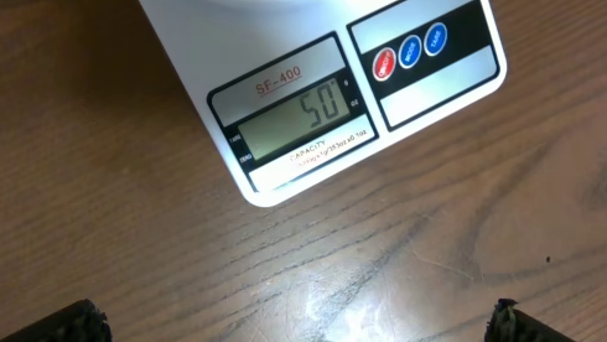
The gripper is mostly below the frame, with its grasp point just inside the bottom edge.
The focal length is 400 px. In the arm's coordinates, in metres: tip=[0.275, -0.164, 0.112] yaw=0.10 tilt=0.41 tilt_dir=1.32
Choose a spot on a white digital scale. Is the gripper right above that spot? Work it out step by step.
White digital scale: pixel (330, 56)
Where the gripper would land: (267, 236)
Error right in the picture ≈ 0.027 m
Error up in the picture ≈ 0.089 m
Picture right, in the arm's axes = (cos(yaw), sin(yaw)) = (cos(0.10), sin(0.10)) = (0.995, 0.100)
Picture up, in the arm's axes = (-sin(yaw), cos(yaw)) = (-0.100, 0.995)
Move = error right × picture right + error up × picture up = 0.027 × (0.995, 0.100) + 0.089 × (-0.100, 0.995) = (0.018, 0.091) m
New position = tip + move = (0.275, -0.164) + (0.018, 0.091) = (0.293, -0.073) m
Distance to move = √(0.018² + 0.091²) = 0.093 m
Lined up (within 0.02 m)? 0.093 ≥ 0.02, so no
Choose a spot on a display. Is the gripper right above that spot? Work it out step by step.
Display: pixel (316, 109)
Where the gripper would land: (267, 236)
Error right in the picture ≈ 0.022 m
Error up in the picture ≈ 0.064 m
Picture right, in the arm's axes = (cos(yaw), sin(yaw)) = (cos(0.10), sin(0.10)) = (0.995, 0.100)
Picture up, in the arm's axes = (-sin(yaw), cos(yaw)) = (-0.100, 0.995)
Move = error right × picture right + error up × picture up = 0.022 × (0.995, 0.100) + 0.064 × (-0.100, 0.995) = (0.015, 0.066) m
New position = tip + move = (0.275, -0.164) + (0.015, 0.066) = (0.290, -0.098) m
Distance to move = √(0.015² + 0.066²) = 0.068 m
Lined up (within 0.02 m)? 0.068 ≥ 0.02, so no
